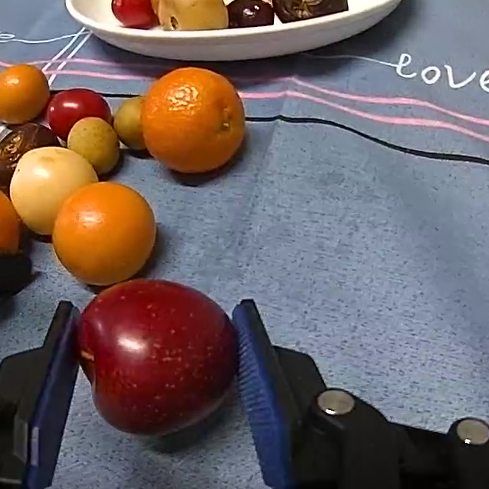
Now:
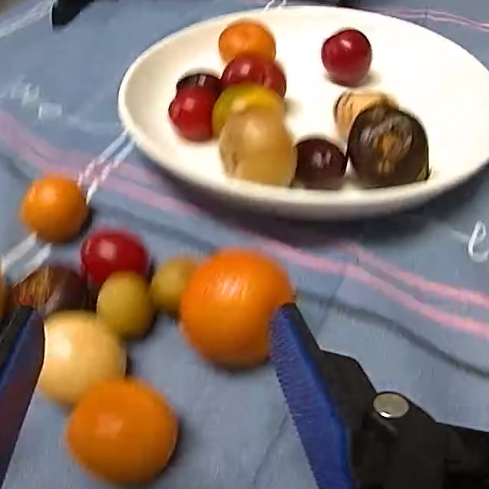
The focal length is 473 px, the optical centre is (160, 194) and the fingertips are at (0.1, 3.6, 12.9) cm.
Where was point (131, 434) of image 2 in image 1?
[111, 222]
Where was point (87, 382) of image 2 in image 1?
[63, 190]
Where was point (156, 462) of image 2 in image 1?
[138, 249]
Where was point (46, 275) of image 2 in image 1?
[18, 135]
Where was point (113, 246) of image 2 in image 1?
[76, 100]
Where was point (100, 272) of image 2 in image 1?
[66, 121]
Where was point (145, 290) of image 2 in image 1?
[109, 127]
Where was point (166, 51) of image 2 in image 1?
out of view
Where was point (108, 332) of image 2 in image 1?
[79, 155]
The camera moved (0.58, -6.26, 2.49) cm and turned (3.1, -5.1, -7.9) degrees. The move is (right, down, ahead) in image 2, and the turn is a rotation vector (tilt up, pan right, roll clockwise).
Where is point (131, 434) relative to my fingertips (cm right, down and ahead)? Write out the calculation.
Same point in image 1: (111, 222)
Lens distortion: too large to triangulate
Depth ≈ 13.9 cm
Right of the camera ≈ -0.9 cm
Down from the camera ≈ 7.8 cm
From the fingertips = (right, down, depth) − fingertips = (-0.9, 7.8, 13.9) − (0.1, 3.6, 12.9) = (-1.0, 4.2, 1.0) cm
Between the fingers? no
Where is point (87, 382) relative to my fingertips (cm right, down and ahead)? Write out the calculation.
Same point in image 1: (63, 190)
Lens distortion: significant, but it mostly cancels in the depth
Corrected for the turn = (63, 190) rotated by (-3.1, 5.1, 7.9) degrees = (106, 205)
Parallax in y = 205 − 382 = -177 px
Pixels from centre = 205 − 194 = 11 px
Depth = (focal length × move down − pixels from centre × move ahead) ÷ parallax = (473 × (-6.26) − 11 × 2.49) ÷ (-177) = (-2960.98 − 27.39) ÷ (-177) = -2988.37 ÷ (-177) = 16.9 cm
Right of the camera ≈ -2.8 cm
Down from the camera ≈ 7.2 cm
From the fingertips = (right, down, depth) − fingertips = (-2.8, 7.2, 16.9) − (0.1, 3.6, 12.9) = (-2.9, 3.6, 4.0) cm
Between the fingers? no
